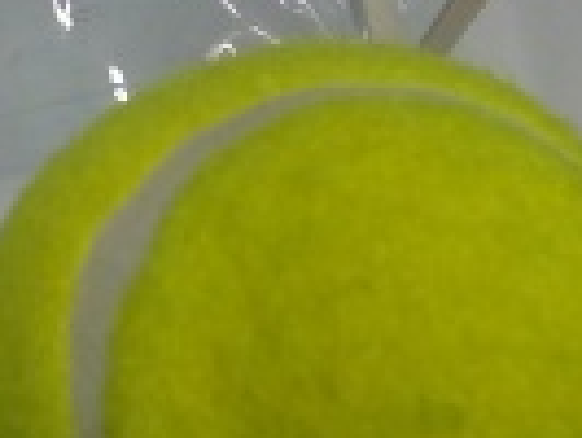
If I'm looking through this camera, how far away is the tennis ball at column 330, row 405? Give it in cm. 6.2 cm.
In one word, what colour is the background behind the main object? Grey
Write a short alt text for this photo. A close-up of a fuzzy yellow-green ball with a curved grey seam.
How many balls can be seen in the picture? Just one
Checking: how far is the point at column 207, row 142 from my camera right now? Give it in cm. 7.4 cm.
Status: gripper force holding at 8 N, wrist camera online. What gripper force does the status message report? The reported gripper force is 8 N.
